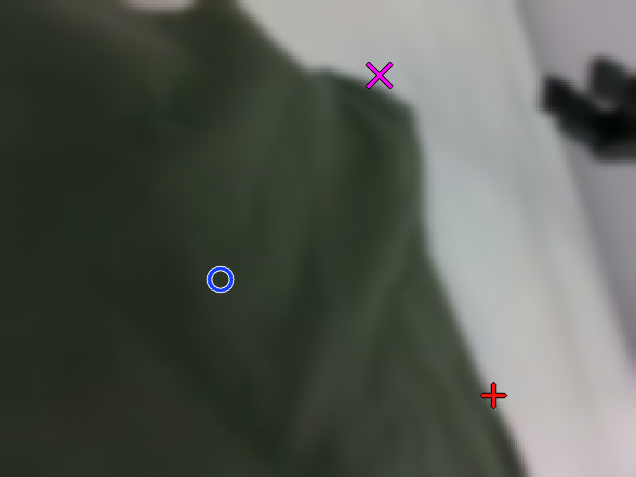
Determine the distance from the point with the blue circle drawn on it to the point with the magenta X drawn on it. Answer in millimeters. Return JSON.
{"estimate_mm": 255}
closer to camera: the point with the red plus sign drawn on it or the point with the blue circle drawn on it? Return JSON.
{"estimate": "point with the blue circle drawn on it"}
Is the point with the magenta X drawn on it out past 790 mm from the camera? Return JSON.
{"estimate": false}
